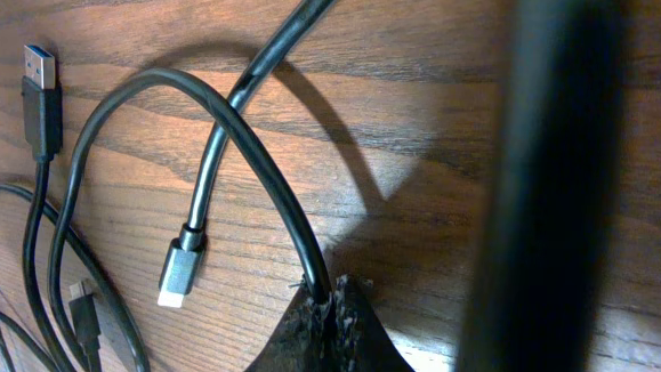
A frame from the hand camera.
Is the separation between the surface at [51, 93] and the camera under 6 cm?
a. No
b. Yes
Answer:
a. No
Is the separation between the surface at [8, 19] and the camera under 5 cm?
a. No
b. Yes
Answer:
a. No
Is the separation between the surface at [63, 326] and the camera under 8 cm?
a. Yes
b. No
Answer:
b. No
